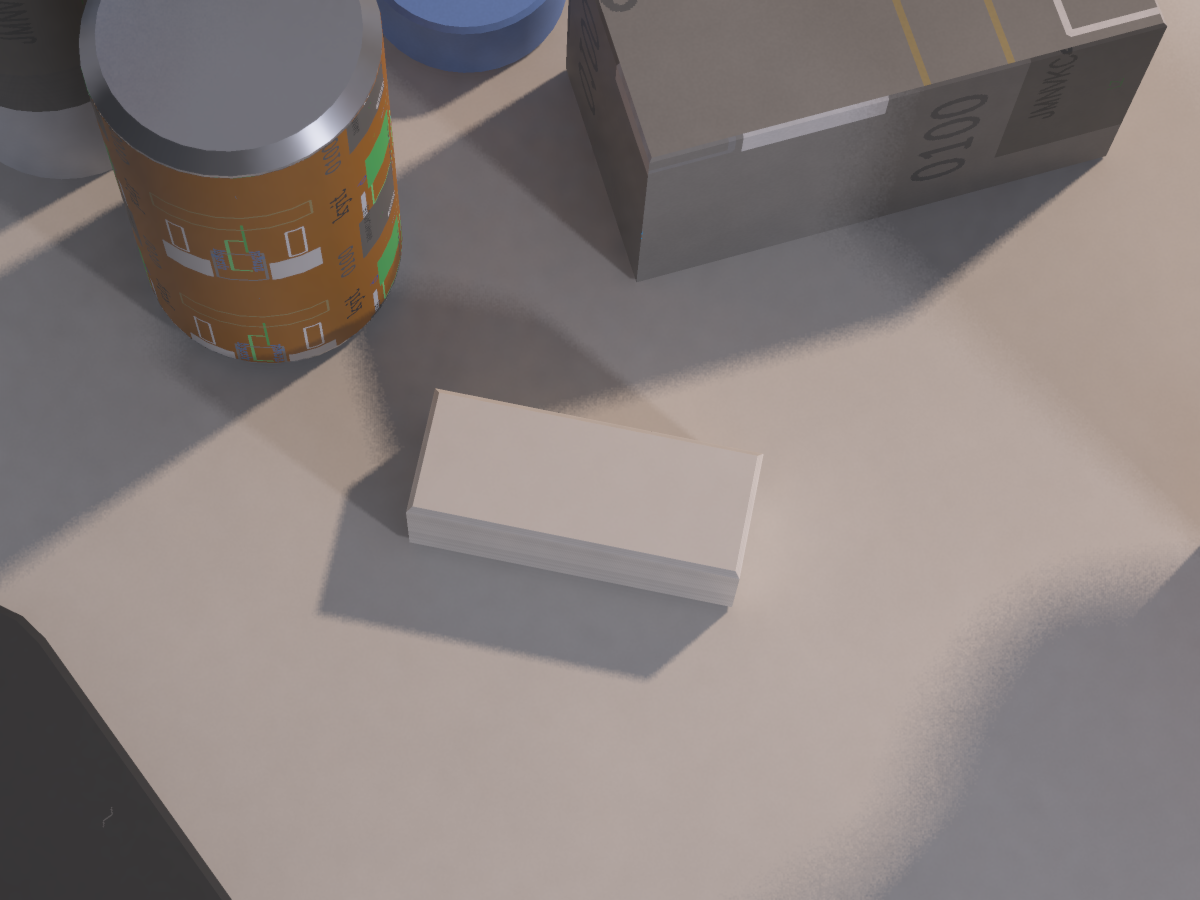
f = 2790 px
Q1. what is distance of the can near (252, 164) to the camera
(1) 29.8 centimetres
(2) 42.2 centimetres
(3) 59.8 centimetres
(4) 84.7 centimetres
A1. 3

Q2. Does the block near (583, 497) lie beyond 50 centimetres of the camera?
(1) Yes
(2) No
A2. 1

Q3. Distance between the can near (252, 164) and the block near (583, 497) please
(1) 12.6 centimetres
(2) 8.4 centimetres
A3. 1

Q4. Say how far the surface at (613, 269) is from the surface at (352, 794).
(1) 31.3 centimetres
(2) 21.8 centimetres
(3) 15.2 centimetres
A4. 3

